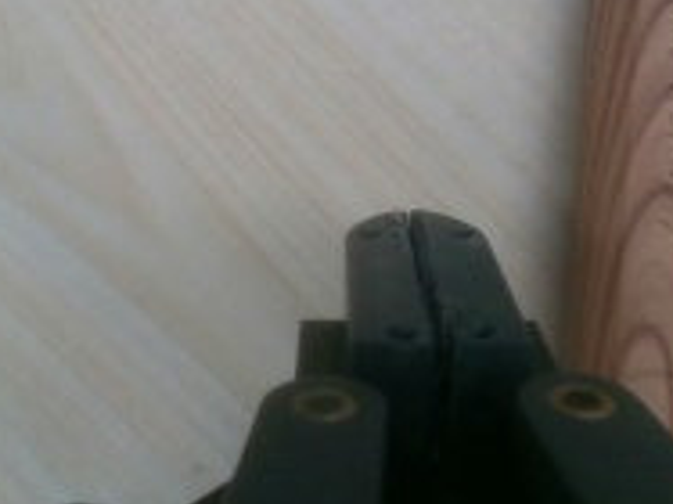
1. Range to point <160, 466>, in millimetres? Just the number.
137
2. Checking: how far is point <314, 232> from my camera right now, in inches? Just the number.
5.2
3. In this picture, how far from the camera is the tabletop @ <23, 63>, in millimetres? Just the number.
135
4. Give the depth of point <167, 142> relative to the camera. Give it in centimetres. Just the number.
13.4
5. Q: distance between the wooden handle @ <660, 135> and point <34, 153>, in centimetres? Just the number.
10.4
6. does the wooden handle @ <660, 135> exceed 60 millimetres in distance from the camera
yes
